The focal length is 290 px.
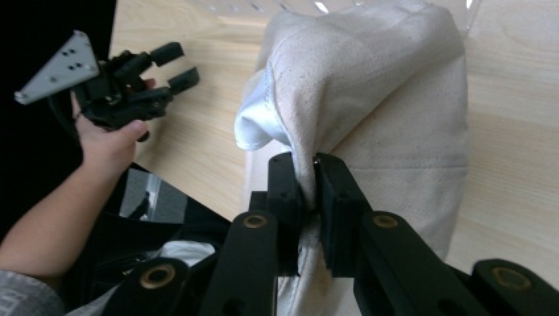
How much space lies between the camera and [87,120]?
0.334 metres

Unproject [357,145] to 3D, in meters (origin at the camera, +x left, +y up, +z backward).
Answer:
(-0.043, 0.007, -0.156)

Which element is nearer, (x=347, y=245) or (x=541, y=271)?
(x=347, y=245)

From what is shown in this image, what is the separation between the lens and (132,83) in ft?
1.185

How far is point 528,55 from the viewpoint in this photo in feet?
0.657

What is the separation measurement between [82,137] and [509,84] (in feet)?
1.400

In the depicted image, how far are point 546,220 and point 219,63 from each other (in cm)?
35.9

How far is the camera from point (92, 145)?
0.344 meters

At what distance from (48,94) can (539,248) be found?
42.5 centimetres

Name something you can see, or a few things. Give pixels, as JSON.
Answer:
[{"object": "hat", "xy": [368, 99]}]

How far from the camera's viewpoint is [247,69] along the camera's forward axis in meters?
0.349

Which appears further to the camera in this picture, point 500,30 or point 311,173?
point 500,30

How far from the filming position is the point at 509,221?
20.7 centimetres

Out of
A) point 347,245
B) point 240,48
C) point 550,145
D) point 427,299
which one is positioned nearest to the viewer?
point 427,299

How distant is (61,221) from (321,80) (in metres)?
0.431

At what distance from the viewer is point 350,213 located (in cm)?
7.8

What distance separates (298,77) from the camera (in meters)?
0.096

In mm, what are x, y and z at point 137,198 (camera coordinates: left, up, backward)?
(757, -217, -1531)
